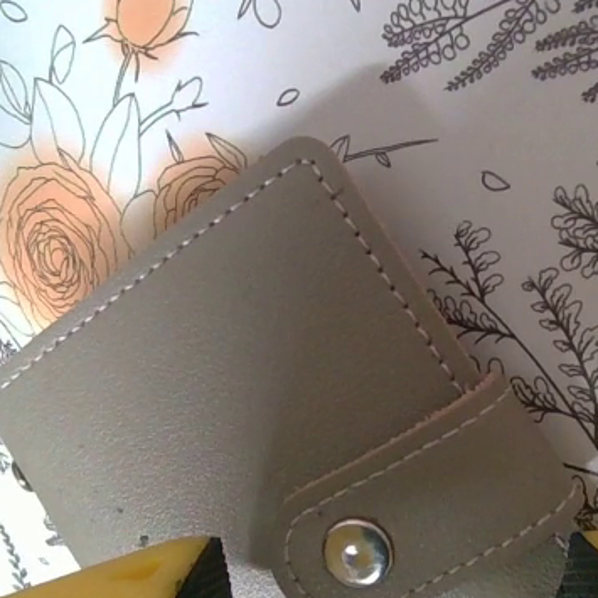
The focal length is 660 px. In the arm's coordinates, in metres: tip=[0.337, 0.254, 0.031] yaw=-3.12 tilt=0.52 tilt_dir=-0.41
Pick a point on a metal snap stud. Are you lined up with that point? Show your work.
Metal snap stud: pixel (354, 549)
Spot straight below the gripper: (400, 563)
Gap right in the image ≈ -0.004 m
Gap up in the image ≈ 0.005 m
Image right, in the arm's axes = (cos(yaw), sin(yaw)) = (cos(-3.12), sin(-3.12)) = (-1.000, -0.022)
Image up, in the arm's axes = (-sin(yaw), cos(yaw)) = (0.022, -1.000)
Move = gap right × image right + gap up × image up = -0.004 × (-1.000, -0.022) + 0.005 × (0.022, -1.000) = (0.004, -0.005) m
Target = tip + move = (0.337, 0.254) + (0.004, -0.005) = (0.341, 0.249) m
Distance to move = √(0.004² + (-0.005)²) = 0.006 m
Lined up (within 0.02 m)? 0.006 < 0.02, so yes
